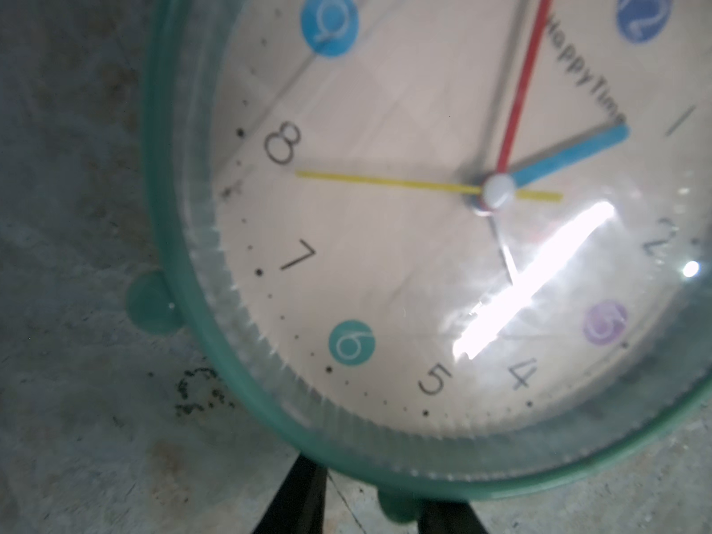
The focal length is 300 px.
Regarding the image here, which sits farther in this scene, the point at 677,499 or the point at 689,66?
the point at 677,499

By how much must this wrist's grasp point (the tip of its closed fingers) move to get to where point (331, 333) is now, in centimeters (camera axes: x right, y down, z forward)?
(-1.0, -3.7, -2.1)

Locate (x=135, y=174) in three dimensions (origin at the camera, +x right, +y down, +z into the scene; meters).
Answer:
(-0.061, -0.024, 0.085)

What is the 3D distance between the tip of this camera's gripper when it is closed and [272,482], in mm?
42

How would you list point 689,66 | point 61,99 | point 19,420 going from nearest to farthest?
point 689,66 < point 61,99 < point 19,420

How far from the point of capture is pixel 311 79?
6.5 centimetres

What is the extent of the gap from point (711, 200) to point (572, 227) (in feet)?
0.097

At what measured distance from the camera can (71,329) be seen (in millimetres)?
96

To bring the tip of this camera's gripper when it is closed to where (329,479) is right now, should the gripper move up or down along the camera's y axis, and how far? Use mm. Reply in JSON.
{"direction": "down", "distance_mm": 21}

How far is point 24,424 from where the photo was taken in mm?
103

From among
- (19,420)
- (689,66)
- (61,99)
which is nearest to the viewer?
(689,66)

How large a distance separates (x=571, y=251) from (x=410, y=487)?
2.44 inches

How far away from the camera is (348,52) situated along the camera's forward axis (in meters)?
0.063

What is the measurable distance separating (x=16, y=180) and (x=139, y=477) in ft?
0.316

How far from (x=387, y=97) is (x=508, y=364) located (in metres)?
0.064

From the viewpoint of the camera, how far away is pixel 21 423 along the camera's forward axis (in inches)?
4.06

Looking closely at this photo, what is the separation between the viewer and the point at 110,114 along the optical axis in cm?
8.2

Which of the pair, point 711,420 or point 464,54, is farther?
point 711,420

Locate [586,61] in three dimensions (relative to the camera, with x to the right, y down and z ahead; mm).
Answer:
(48, -40, 60)

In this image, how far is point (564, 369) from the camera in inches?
2.69

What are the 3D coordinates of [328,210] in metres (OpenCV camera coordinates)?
(-0.006, -0.012, 0.071)

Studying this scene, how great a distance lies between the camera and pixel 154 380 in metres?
0.100

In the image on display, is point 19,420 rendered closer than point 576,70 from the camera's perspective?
No

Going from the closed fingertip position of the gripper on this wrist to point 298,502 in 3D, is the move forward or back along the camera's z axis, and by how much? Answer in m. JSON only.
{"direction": "back", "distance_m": 0.030}

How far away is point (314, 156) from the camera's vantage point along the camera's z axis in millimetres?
68

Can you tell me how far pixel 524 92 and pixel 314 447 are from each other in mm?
84

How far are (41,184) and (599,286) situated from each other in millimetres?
147
